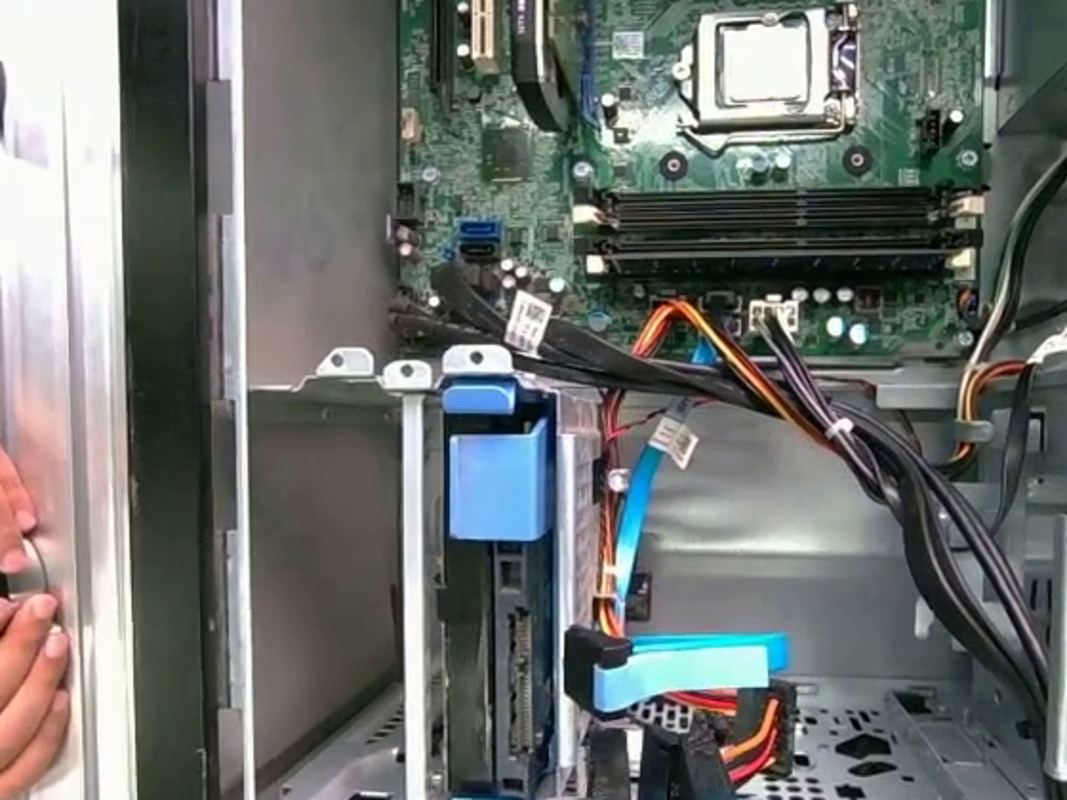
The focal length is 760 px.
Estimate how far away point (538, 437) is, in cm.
18.9
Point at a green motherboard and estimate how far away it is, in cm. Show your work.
Position in the image: (721, 204)
Edges: (401, 179), (982, 179)
Size in pixels = 982 - 401 = 581 px
Real size ≈ 24.4 cm
Distance from the camera = focal length * real size / size in pixels = 760 * 24.4 / 581 = 31.9 cm
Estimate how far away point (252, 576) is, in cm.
22.4
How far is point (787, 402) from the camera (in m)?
0.26
